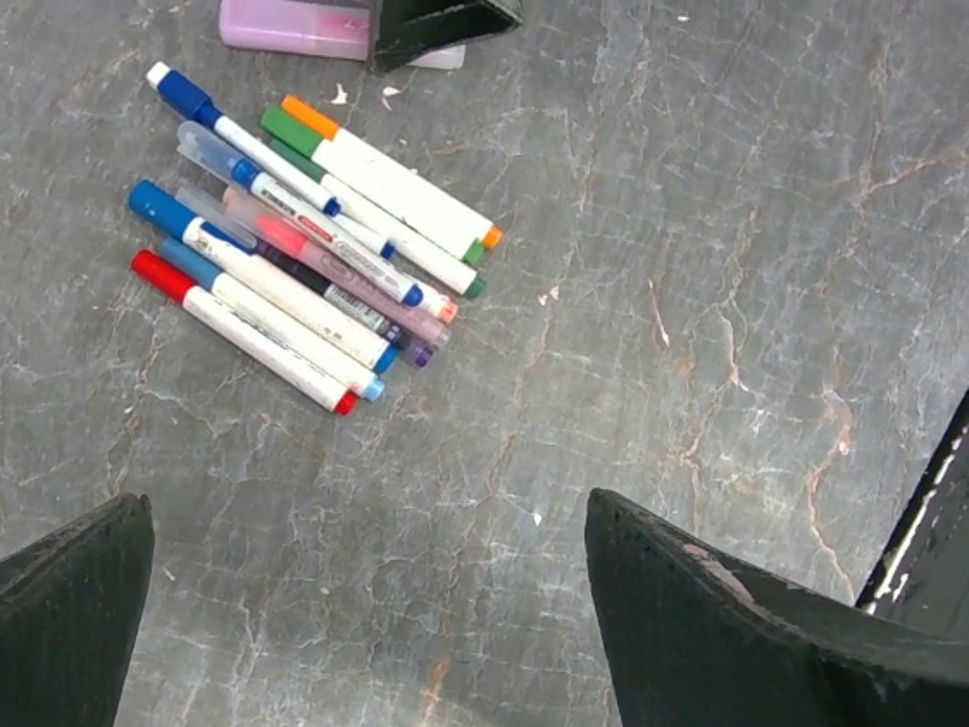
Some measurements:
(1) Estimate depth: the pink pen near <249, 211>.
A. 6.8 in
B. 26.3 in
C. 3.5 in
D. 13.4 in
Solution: D
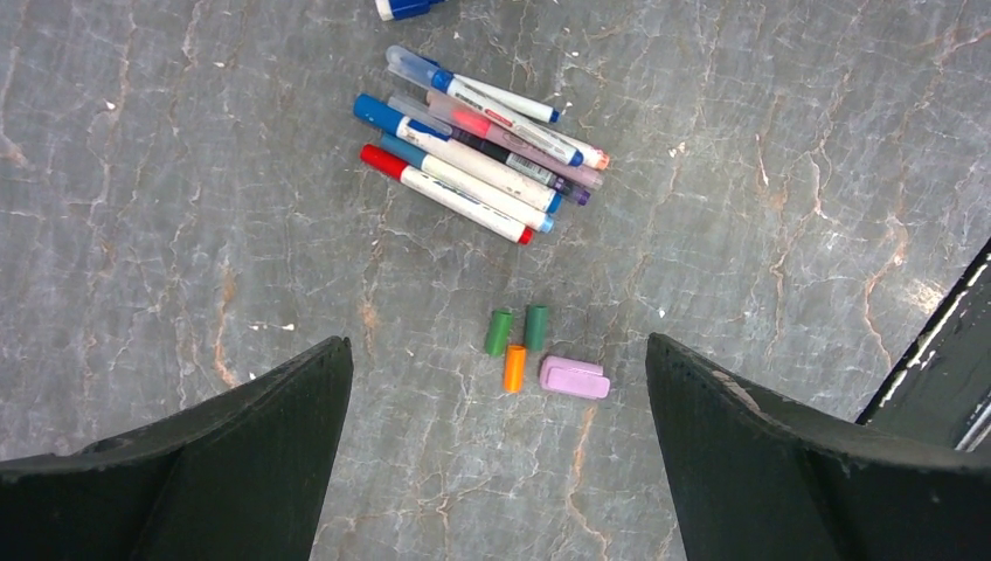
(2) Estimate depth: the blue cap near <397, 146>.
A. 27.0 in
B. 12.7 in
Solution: B
